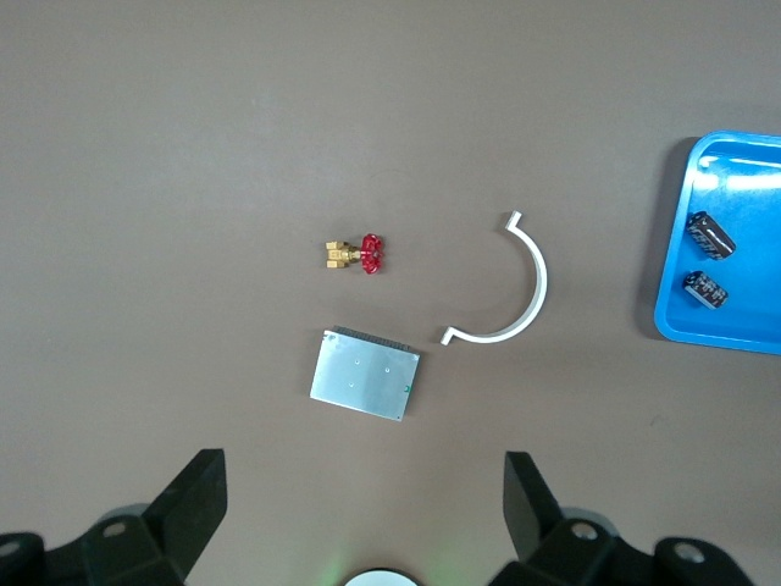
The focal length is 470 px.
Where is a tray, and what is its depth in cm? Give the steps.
Location: (734, 167)
Edges: (717, 132), (717, 346)
Size in pixels = 346 − 132 = 214 px
True size ≈ 26.6 cm
Distance = focal length × true size / size in pixels = 470 × 26.6 / 214 = 58.4 cm
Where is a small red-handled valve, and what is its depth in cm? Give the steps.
Location: (343, 253)
Edges: (329, 256), (384, 253)
Size in pixels = √((384 − 329)² + (256 − 253)²) = 55 px
True size ≈ 7.2 cm
Distance = focal length × true size / size in pixels = 470 × 7.2 / 55 = 61.5 cm
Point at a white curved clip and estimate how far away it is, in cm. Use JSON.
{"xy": [481, 338], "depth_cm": 63.1}
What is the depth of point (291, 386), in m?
0.681
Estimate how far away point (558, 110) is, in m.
0.598
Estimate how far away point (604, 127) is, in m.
0.598
